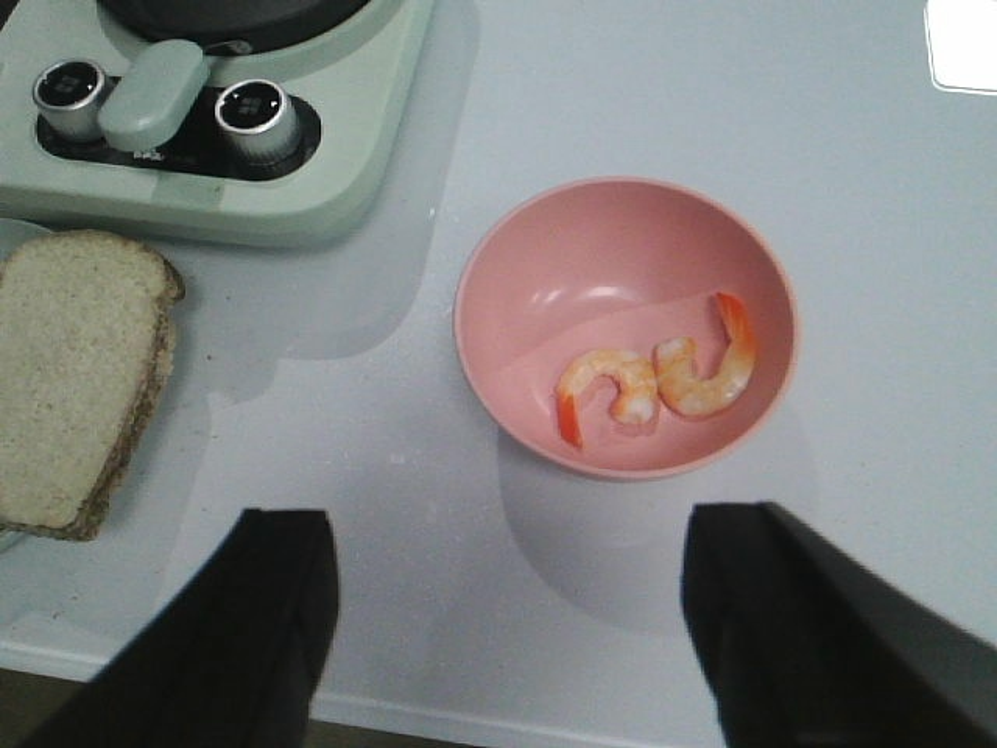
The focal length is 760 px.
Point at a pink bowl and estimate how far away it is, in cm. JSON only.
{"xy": [603, 264], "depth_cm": 36.2}
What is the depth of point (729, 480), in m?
0.335
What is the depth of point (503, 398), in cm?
33.0
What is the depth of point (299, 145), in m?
0.349
